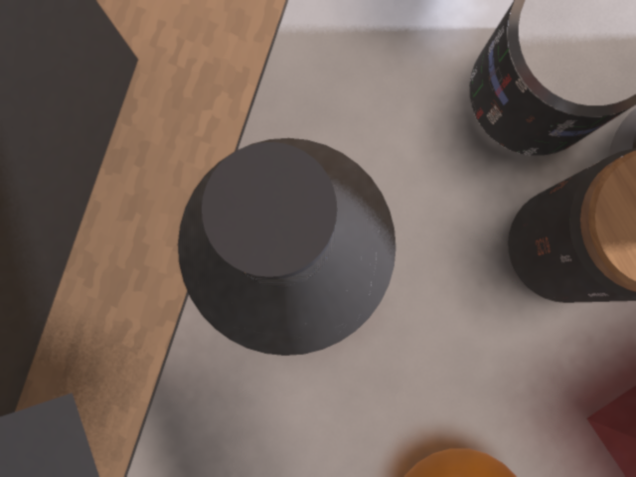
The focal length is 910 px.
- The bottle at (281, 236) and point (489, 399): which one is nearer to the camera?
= bottle at (281, 236)
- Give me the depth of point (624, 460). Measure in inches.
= 18.5
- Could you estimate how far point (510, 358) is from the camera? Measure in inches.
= 19.6
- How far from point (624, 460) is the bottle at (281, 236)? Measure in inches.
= 13.3
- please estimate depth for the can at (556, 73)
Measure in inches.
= 15.6
